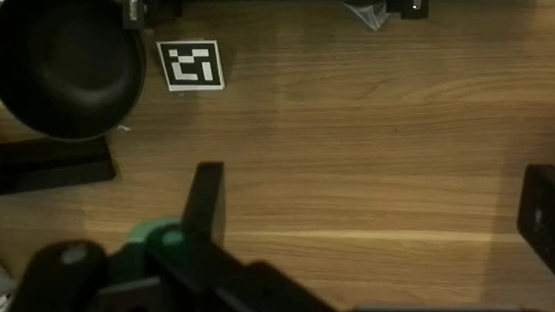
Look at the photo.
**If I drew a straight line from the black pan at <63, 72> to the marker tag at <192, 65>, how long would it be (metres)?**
About 0.159 m apart.

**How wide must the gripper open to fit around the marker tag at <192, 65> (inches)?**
Just about 2.7 in.

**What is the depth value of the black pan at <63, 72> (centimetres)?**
65.1 cm, roughly.

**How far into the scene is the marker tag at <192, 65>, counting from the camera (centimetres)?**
Estimated at 62.1 cm.

